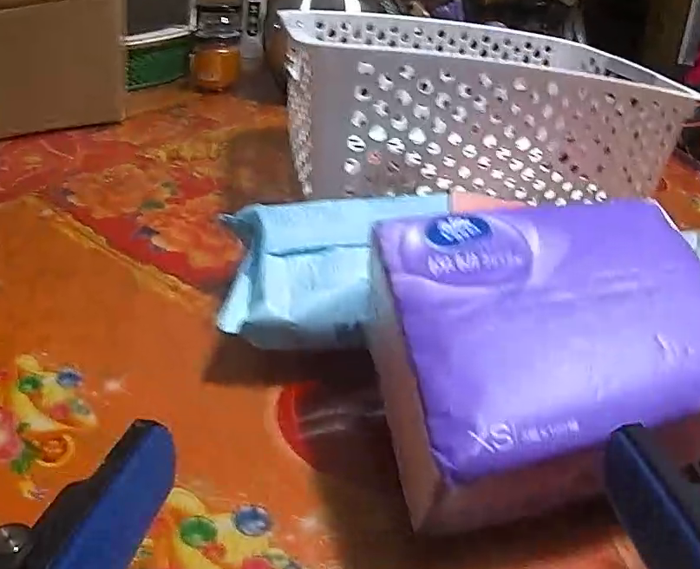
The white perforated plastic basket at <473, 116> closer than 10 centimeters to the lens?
Nope.
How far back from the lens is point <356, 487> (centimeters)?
19.3 centimeters.
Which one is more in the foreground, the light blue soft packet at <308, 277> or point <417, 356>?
Point <417, 356>.
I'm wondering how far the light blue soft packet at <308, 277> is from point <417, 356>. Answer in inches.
3.6 inches.
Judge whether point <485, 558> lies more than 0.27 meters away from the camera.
Nope.
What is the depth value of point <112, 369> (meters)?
0.231 meters.
